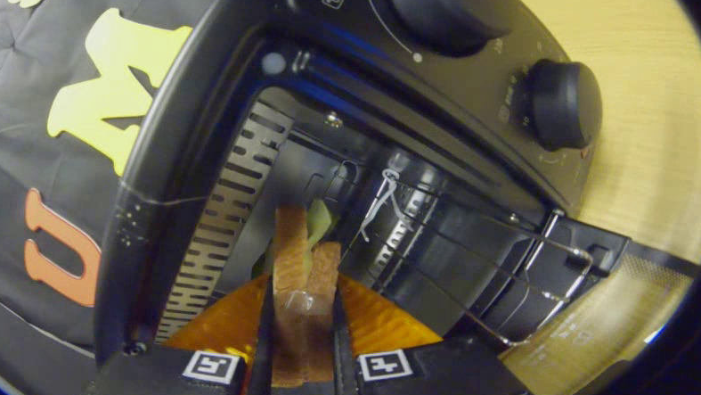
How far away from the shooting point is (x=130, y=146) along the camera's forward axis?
16.66 inches

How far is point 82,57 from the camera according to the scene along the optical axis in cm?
35.7

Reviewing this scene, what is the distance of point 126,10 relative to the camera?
35.1 cm

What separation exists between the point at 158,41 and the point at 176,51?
0.189 feet

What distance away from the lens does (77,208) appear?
1.387 feet

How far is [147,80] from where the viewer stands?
40.3 centimetres

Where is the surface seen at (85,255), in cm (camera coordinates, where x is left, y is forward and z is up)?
(58.1, 44.4, -17.5)

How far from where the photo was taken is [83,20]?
0.33 metres

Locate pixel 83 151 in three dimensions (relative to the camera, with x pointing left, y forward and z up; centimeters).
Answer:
(54.4, 40.5, 9.5)

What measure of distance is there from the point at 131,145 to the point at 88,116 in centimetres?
14.9

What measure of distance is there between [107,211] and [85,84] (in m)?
0.33

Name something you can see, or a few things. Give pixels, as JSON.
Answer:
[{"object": "light wooden tabletop", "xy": [632, 69]}, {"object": "black toaster oven", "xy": [224, 106]}, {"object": "orange glow", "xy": [384, 320]}, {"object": "sandwich", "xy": [304, 283]}, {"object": "wire rack", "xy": [483, 256]}]

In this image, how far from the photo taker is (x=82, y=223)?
0.43 metres

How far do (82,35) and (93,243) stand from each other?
22.34 inches

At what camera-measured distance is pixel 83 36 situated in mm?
342
